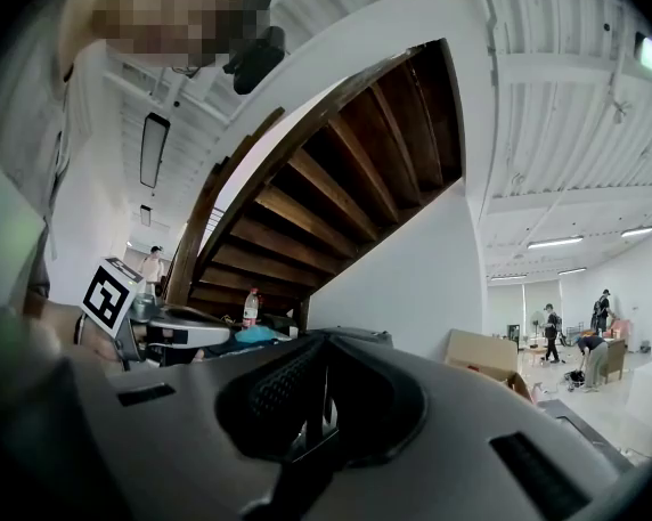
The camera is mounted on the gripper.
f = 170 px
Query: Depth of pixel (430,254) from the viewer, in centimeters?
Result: The depth is 139.2 cm.
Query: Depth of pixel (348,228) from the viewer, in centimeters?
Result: The depth is 146.0 cm.
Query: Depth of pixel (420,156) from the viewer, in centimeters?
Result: The depth is 109.0 cm.
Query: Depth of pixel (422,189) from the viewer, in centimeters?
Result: The depth is 145.8 cm.
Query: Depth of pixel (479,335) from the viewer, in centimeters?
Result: The depth is 101.9 cm.
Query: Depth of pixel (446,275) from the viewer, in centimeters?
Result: The depth is 129.7 cm.
